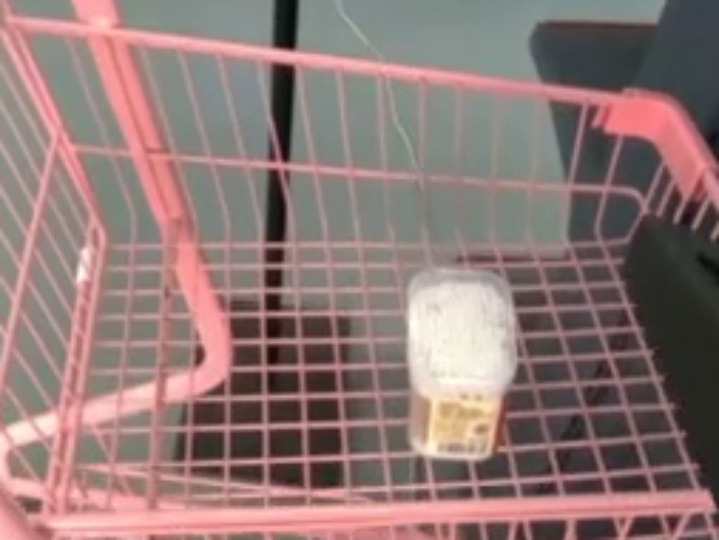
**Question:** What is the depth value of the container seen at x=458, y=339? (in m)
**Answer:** 0.5

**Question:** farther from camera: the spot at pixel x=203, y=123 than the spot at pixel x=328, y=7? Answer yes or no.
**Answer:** No

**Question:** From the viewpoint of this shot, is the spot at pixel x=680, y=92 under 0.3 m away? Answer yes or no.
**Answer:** No

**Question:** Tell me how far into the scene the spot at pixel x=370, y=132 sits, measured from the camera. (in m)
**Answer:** 1.7

